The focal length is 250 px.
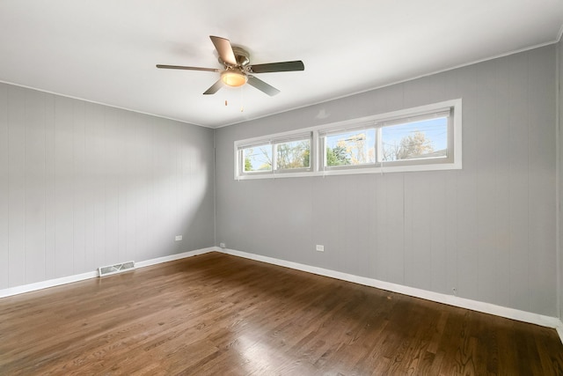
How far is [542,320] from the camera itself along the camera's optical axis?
2.33 meters

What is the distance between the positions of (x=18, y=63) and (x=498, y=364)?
5.16 m

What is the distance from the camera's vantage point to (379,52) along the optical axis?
2469 millimetres

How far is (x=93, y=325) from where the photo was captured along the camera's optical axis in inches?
95.3

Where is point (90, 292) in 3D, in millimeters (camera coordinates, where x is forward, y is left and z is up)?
(3209, 2463, -1348)

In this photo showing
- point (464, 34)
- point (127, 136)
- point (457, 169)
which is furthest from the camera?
point (127, 136)

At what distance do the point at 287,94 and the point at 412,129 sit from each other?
1714 millimetres

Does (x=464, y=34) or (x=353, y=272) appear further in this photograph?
(x=353, y=272)

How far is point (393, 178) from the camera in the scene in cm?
316

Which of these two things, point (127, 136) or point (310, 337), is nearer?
point (310, 337)

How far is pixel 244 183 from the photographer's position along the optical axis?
490 centimetres

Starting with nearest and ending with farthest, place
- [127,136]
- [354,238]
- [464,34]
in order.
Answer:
1. [464,34]
2. [354,238]
3. [127,136]

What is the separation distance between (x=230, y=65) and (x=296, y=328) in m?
2.54

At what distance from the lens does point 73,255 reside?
11.8 feet

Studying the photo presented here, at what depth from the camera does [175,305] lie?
112 inches

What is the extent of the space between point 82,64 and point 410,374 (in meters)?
4.11

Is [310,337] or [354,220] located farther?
[354,220]

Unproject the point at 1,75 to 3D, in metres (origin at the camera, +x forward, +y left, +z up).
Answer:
(2.89, 3.25, 1.31)

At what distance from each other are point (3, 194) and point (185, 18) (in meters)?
3.23

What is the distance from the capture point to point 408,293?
3.04m

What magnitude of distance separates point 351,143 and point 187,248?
368 centimetres

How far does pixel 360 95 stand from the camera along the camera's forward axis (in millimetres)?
3455

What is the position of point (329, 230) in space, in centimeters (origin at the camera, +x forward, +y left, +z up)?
(373, -72, -63)
